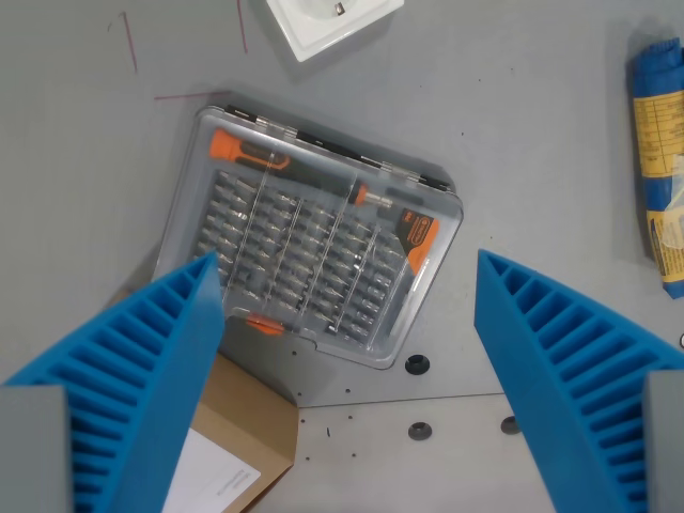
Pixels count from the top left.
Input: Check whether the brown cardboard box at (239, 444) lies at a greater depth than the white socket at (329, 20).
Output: Yep.
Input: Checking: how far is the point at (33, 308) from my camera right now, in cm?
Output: About 44.9 cm.
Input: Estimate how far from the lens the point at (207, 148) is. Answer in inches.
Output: About 15.3 in.
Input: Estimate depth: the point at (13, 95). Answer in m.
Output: About 0.390 m.
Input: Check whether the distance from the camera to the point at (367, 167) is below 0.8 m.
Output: Yep.
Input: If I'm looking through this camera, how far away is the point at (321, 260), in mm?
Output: About 414 mm.
